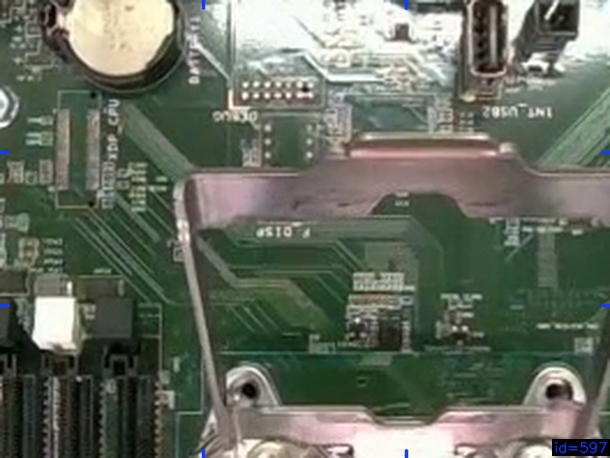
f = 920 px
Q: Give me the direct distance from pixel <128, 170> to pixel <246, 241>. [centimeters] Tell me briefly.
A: Around 2.5cm.
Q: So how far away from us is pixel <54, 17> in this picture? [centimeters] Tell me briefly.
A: Close to 16.9cm.
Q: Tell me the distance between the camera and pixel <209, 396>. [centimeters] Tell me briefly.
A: Maybe 16.5cm.
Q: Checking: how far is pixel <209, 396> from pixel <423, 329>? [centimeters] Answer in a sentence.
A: They're about 4.0cm apart.
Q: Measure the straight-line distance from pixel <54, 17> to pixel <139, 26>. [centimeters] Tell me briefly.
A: About 1.6cm apart.
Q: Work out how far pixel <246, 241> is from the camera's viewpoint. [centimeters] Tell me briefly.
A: Depth: 16.7cm.
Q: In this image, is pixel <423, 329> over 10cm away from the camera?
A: Yes.
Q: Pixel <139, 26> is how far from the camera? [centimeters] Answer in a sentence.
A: The depth is 16.7cm.
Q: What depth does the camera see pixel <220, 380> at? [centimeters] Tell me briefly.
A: Somewhere near 16.1cm.
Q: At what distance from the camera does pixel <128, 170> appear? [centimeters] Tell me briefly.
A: Roughly 17.1cm.
